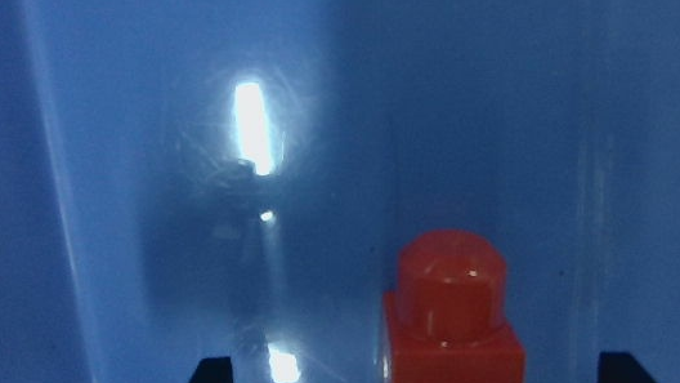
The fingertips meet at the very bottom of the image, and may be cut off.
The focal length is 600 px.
[request] teleop check: sideways distance from claw to the block near (456, 359)? Measure in cm. Just the number. Count right as positive.
[reply] +0.9
